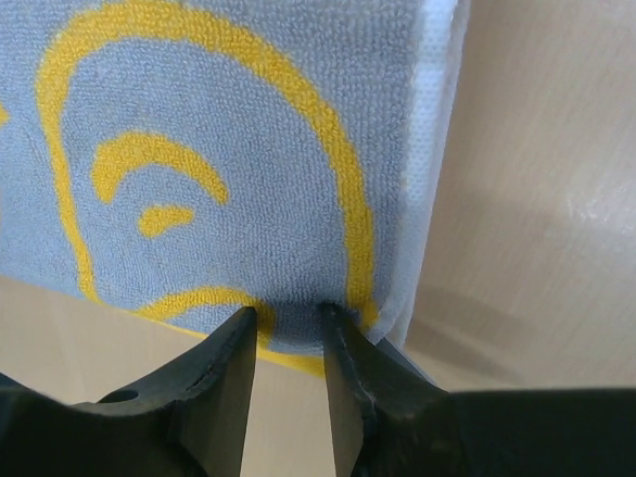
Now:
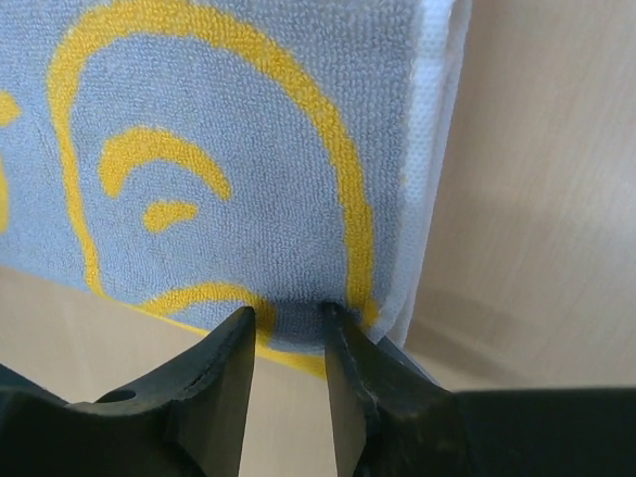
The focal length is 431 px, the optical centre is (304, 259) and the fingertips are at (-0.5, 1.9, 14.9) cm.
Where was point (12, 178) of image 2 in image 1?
[1, 185]
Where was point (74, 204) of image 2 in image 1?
[66, 210]
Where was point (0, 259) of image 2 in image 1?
out of view
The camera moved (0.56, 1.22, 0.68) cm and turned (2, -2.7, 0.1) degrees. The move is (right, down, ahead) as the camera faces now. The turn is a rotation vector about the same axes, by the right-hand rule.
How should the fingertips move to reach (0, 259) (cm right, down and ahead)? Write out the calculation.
In image 1: out of view, so can't triangulate
Depth ≈ 21.2 cm
Right of the camera ≈ -15.2 cm
Down from the camera ≈ 0.0 cm
From the fingertips = (right, down, depth) - fingertips = (-15.2, 0.0, 21.2) - (-0.5, 1.9, 14.9) = (-14.7, -1.9, 6.3) cm
Between the fingers? no
